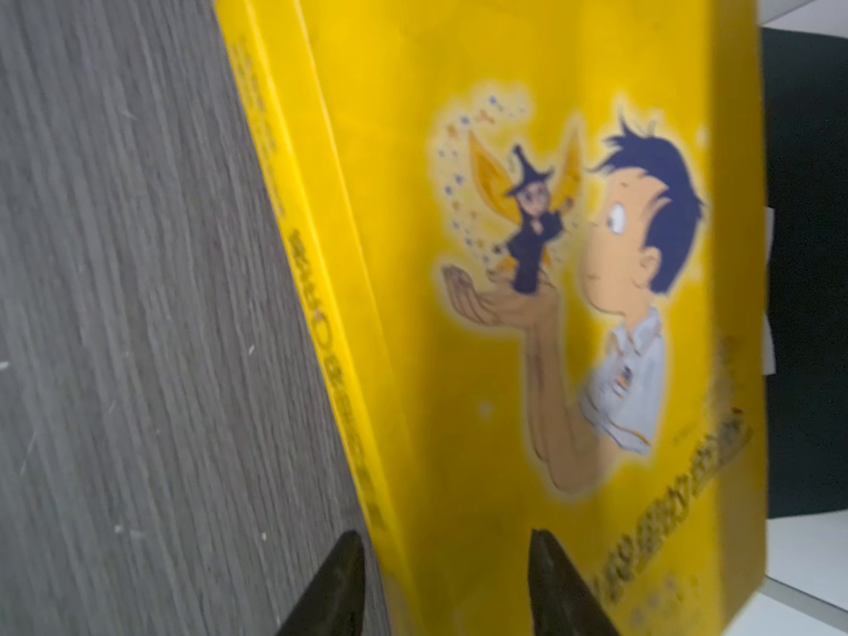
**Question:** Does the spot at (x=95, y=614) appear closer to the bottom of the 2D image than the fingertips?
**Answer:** yes

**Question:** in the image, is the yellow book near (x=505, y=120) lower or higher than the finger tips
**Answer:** higher

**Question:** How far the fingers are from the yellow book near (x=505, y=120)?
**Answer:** 9.0 centimeters

